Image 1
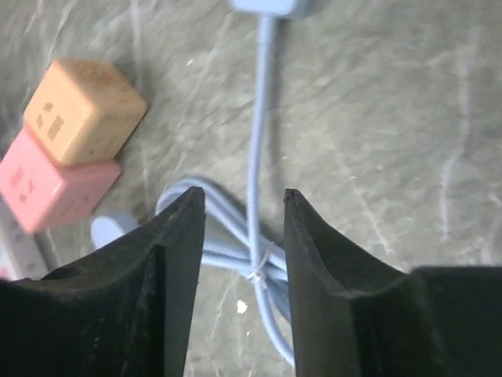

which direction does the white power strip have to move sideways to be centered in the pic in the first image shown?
right
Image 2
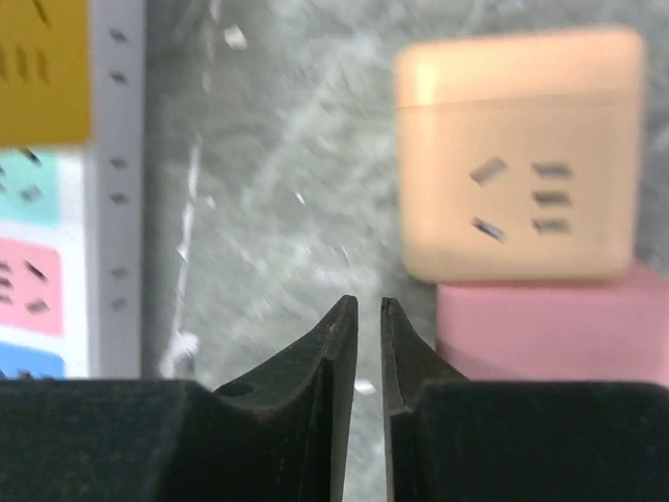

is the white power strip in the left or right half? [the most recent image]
left
